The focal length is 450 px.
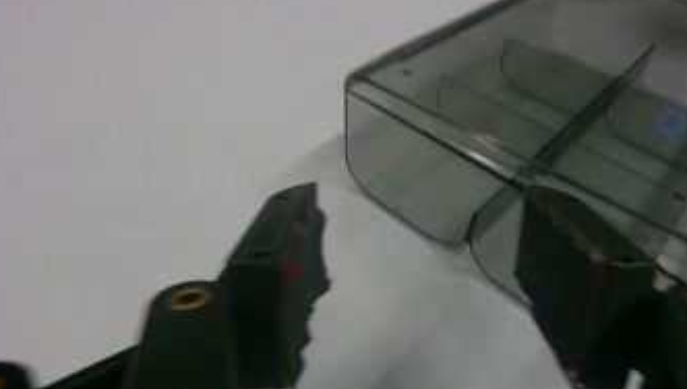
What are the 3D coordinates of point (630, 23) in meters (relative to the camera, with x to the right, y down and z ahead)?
(0.157, -0.094, 0.235)

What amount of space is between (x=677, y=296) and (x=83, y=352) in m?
0.15

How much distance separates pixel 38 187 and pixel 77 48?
116 mm

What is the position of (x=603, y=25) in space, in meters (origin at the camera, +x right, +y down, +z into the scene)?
(0.148, -0.096, 0.245)

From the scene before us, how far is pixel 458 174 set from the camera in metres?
0.14

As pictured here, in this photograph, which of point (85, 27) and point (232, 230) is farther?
point (85, 27)

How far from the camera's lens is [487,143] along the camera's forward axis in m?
0.13

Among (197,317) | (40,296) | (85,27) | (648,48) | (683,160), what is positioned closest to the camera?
(197,317)

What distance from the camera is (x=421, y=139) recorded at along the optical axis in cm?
14.2

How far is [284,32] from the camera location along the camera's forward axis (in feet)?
0.95

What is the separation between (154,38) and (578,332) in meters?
0.28

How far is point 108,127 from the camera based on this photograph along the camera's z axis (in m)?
0.22

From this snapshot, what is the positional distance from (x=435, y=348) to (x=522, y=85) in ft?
0.53

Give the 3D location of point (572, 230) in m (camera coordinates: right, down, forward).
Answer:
(0.041, 0.007, 0.078)

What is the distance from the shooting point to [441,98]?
0.685 ft

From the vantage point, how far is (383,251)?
167mm

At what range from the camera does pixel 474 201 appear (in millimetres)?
140

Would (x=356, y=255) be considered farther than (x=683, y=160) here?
No

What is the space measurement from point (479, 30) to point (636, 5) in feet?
0.33

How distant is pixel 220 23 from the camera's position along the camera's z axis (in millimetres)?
294

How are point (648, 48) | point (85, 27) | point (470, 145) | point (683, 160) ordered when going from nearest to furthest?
1. point (470, 145)
2. point (683, 160)
3. point (648, 48)
4. point (85, 27)

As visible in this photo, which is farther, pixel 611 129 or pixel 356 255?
pixel 611 129

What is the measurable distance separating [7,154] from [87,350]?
112 mm
